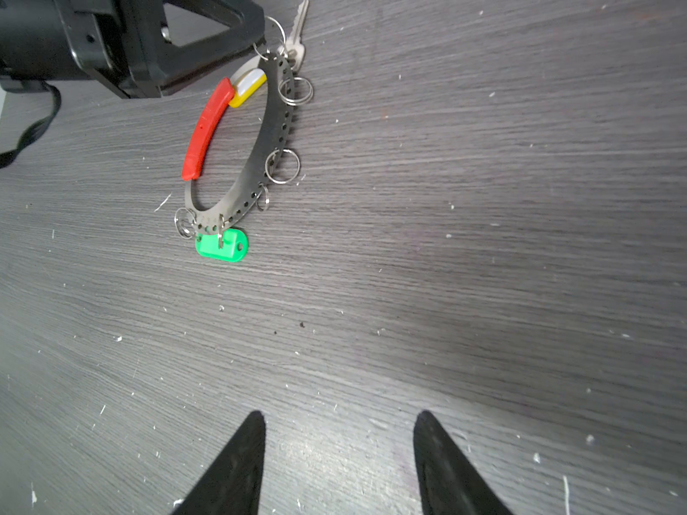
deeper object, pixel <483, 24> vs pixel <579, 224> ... pixel <483, 24>
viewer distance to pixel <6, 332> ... 0.338 meters
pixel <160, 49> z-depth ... 0.160 meters
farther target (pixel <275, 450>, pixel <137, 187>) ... pixel <137, 187>
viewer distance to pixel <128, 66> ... 0.157 meters
